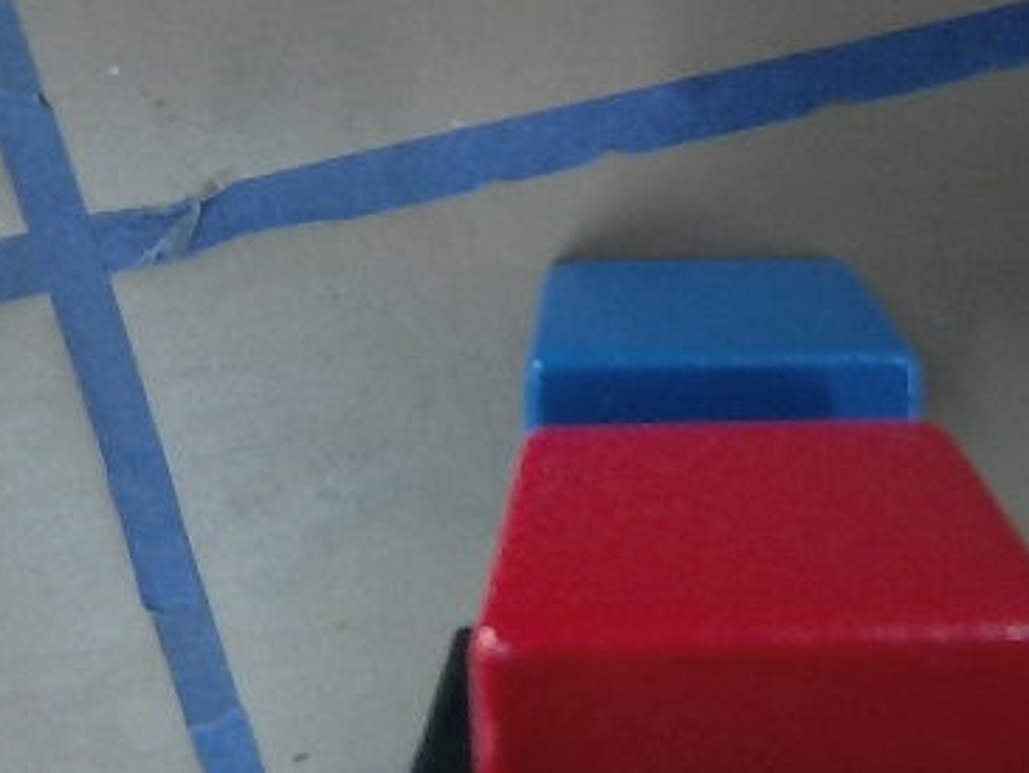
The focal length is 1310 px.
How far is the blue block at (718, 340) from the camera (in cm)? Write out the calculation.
True size ≈ 4.8 cm
Edges: (531, 346), (901, 335)
Apparent size = √((901 - 531)² + (346 - 335)²) = 370 px
Distance from the camera = focal length × true size / apparent size = 1310 × 4.8 / 370 = 17.0 cm
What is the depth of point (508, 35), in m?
0.199
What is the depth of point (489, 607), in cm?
11.7
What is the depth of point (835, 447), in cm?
14.7
